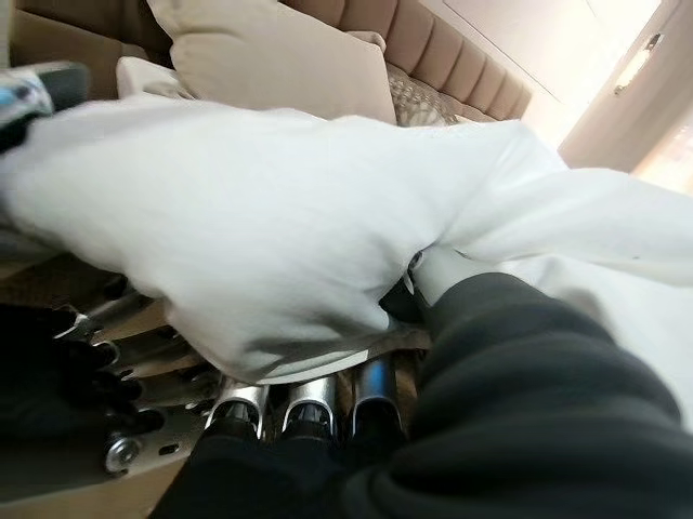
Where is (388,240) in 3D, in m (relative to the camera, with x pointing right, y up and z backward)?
(0.010, 0.005, -0.072)

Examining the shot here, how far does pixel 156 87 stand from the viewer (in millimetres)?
602

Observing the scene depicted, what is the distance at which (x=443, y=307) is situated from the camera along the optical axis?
66 mm

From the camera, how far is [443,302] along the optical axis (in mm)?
67

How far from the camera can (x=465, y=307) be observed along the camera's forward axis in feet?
0.204

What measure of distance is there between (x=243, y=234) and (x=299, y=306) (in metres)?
0.019

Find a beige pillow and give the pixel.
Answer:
(272, 55)

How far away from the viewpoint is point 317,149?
0.075m

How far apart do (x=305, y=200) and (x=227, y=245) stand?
1.9cm

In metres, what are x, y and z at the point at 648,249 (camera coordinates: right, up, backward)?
(0.070, 0.003, -0.076)

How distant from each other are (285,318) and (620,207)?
0.285ft

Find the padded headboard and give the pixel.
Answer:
(455, 55)

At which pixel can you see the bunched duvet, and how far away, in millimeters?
(250, 216), 69 millimeters

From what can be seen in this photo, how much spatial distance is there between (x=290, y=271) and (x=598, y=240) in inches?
2.87

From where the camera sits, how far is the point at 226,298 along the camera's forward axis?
6.9 centimetres

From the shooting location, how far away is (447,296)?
0.067 metres

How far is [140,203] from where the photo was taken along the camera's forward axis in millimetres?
73
